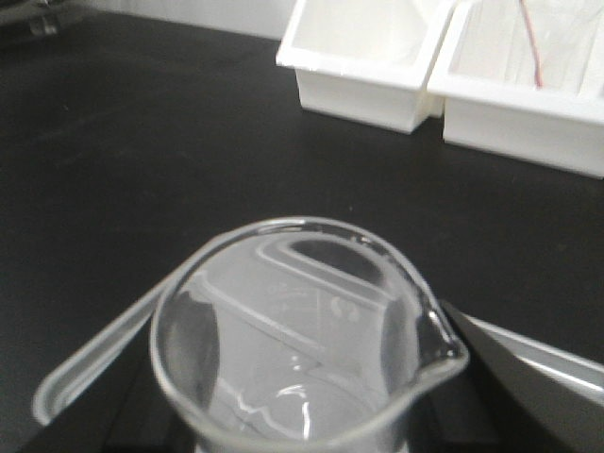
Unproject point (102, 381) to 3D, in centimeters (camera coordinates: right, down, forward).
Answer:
(-3.4, 2.9, 8.1)

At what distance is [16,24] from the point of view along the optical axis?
31.99 inches

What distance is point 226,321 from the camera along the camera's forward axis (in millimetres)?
107

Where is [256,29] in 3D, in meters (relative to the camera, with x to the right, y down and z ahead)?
(-0.072, -0.291, 0.748)

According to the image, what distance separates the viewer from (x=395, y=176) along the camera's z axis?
41.0cm

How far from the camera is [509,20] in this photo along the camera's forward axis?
1.490 ft

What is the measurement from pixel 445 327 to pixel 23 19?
0.939m

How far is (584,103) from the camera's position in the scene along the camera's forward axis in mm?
330

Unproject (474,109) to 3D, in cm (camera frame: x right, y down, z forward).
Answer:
(14.1, -8.4, 38.5)

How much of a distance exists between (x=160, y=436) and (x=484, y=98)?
0.359 meters

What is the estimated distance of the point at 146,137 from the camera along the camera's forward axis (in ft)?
1.632

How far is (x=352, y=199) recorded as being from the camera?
1.256 feet

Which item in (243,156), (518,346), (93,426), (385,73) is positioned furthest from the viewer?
(243,156)

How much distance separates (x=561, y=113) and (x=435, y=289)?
0.525ft

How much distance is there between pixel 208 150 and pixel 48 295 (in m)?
0.213

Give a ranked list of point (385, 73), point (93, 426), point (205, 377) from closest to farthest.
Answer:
point (93, 426) < point (205, 377) < point (385, 73)

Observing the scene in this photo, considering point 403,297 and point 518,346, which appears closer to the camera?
point 403,297

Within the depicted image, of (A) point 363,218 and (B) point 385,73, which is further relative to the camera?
(B) point 385,73

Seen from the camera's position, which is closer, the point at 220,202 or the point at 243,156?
the point at 220,202

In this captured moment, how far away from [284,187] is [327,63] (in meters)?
0.132

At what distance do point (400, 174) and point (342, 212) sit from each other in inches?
3.14

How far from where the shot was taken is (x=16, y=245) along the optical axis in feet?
1.138

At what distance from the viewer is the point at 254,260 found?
0.111 meters
